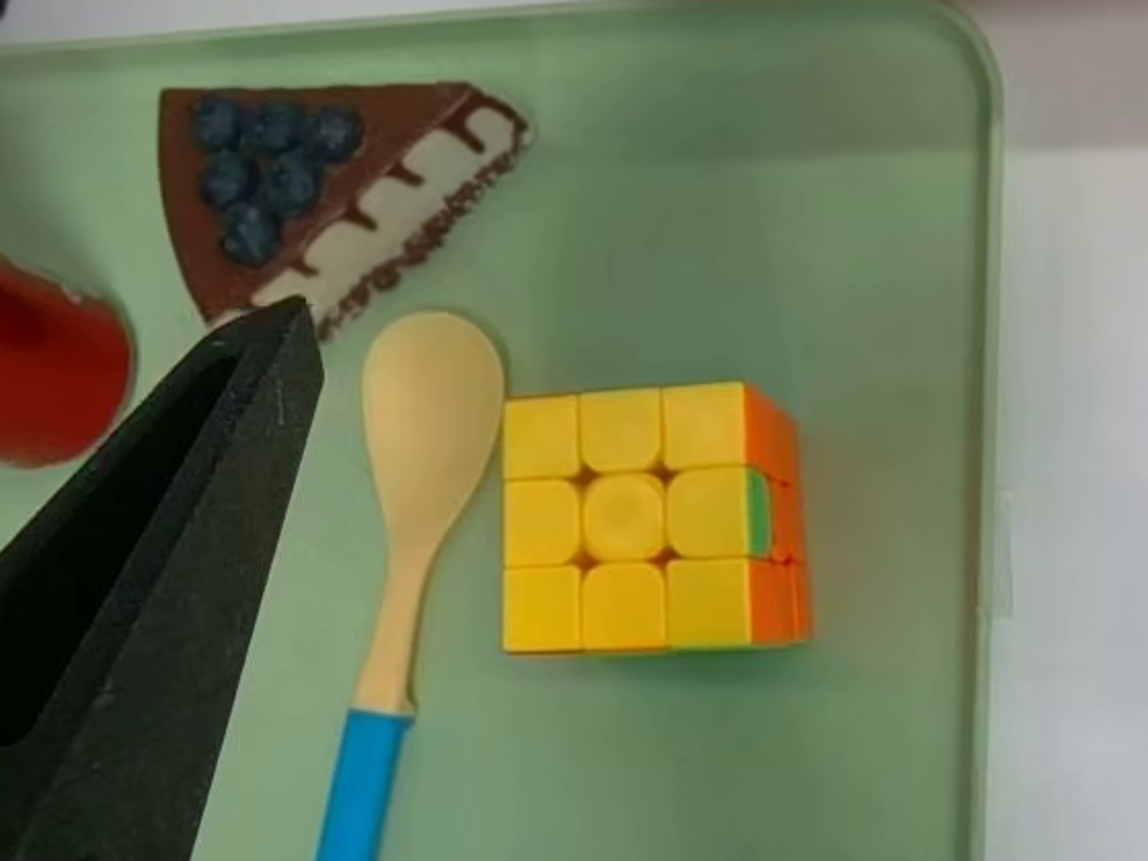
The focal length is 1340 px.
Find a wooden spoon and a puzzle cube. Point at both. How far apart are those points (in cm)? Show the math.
Wooden spoon: pixel (430, 364), depth ≈ 35.2 cm
Puzzle cube: pixel (649, 473), depth ≈ 28.4 cm
Gap in the image plane ≈ 6.6 cm
Depth gap = 35.2 − 28.4 = 6.8 cm
Straight-line distance = √(gap in the image plane² + depth gap²) = √(6.6² + 6.8²) = 9.5 cm
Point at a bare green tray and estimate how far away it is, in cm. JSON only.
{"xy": [676, 857], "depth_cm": 32.0}
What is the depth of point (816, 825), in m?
0.313
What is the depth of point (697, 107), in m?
0.355
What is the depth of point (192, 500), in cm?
9.1
